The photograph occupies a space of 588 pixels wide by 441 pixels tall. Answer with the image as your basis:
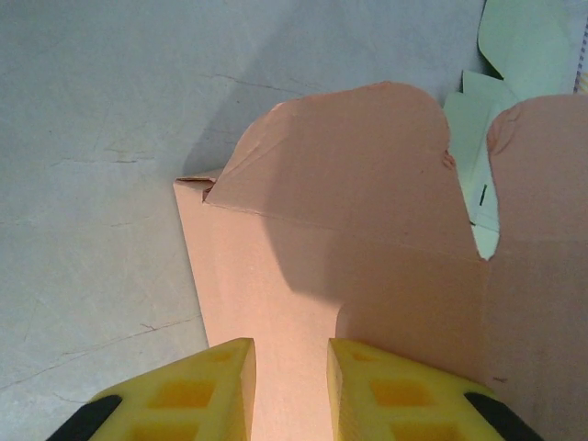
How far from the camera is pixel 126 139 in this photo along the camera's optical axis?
154mm

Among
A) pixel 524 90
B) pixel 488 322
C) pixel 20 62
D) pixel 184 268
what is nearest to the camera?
pixel 488 322

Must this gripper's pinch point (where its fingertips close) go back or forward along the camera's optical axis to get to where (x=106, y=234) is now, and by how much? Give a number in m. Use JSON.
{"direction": "forward", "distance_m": 0.061}

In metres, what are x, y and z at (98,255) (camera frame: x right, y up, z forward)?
(-0.081, -0.015, 0.153)

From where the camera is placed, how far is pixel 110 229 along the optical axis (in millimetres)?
155

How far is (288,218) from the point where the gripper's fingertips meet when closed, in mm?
36

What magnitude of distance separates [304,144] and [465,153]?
0.24 m

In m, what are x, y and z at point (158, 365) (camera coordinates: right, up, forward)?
(-0.064, -0.071, 0.177)

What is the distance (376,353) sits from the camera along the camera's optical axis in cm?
7.9

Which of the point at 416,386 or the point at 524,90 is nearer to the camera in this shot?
the point at 416,386

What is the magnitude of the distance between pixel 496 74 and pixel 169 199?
0.34 m

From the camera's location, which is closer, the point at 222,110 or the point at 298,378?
the point at 298,378

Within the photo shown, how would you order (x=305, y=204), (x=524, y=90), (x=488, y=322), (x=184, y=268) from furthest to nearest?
(x=524, y=90) > (x=184, y=268) > (x=305, y=204) > (x=488, y=322)

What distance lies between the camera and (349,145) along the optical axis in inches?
3.51

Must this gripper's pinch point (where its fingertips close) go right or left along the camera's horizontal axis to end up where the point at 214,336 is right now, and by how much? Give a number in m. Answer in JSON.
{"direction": "left", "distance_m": 0.036}

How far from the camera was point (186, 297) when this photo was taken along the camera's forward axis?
18.2 centimetres

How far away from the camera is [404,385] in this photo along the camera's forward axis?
0.228ft

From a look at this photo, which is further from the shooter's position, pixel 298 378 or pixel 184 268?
pixel 184 268

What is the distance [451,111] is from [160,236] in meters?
0.25

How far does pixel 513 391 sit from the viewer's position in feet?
0.21

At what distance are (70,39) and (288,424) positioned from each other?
0.16 m

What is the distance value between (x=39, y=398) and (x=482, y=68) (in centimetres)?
41.2

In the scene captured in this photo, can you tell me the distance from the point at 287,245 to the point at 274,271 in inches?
0.49

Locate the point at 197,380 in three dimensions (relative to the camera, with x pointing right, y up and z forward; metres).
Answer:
(-0.018, -0.031, 0.070)

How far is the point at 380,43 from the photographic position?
247mm

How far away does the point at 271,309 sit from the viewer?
4.46 inches

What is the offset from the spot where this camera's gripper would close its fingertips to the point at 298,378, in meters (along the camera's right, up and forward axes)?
(0.002, -0.013, 0.018)
